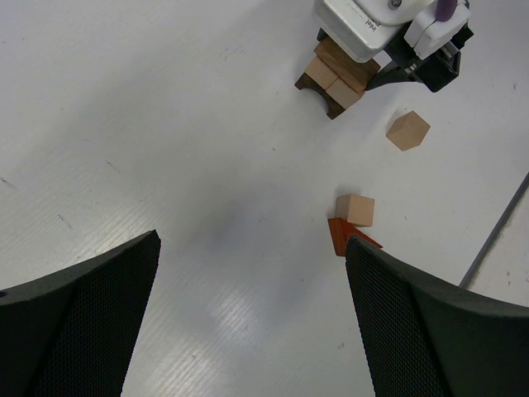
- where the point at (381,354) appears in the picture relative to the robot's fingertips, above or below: below
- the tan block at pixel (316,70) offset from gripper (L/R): 5.7 cm to the right
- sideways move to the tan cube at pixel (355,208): 10.0 cm to the right
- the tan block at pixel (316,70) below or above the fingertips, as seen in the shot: above
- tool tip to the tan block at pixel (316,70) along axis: 22.5 cm
